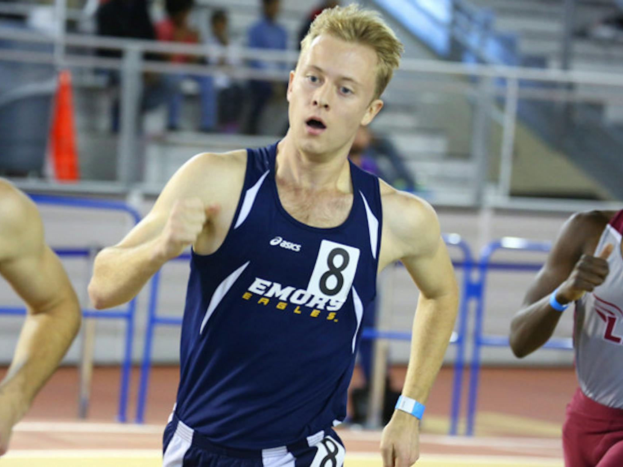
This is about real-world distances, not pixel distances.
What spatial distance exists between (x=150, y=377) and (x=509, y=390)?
11.5 feet

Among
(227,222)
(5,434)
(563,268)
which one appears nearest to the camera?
(5,434)

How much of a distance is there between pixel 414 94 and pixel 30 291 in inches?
615

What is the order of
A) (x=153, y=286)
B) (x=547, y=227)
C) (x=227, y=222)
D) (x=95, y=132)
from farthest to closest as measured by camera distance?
(x=547, y=227) > (x=95, y=132) > (x=153, y=286) > (x=227, y=222)

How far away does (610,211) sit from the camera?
880 cm

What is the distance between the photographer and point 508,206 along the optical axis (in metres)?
21.9

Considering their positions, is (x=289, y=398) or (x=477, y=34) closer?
(x=289, y=398)

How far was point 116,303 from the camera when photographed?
614 centimetres

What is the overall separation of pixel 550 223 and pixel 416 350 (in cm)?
1513

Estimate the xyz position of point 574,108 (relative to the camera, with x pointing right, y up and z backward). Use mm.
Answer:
(2735, 1295, -22131)

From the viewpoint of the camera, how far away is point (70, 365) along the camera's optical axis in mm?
20323

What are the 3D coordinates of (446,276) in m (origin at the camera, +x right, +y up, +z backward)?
(0.48, -0.15, -7.55)

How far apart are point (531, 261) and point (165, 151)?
504 cm

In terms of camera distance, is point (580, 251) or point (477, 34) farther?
point (477, 34)

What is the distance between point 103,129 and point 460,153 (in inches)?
157

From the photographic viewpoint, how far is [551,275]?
8604 mm

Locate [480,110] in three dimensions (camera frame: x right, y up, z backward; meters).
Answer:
(1.67, 1.21, -21.04)

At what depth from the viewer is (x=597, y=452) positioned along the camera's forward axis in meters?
8.14

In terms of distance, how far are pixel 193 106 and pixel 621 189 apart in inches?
197

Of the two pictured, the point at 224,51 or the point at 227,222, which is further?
the point at 224,51

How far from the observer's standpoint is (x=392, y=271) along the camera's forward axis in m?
15.8

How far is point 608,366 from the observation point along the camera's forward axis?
8292mm

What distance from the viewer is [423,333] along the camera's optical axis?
7.61 metres
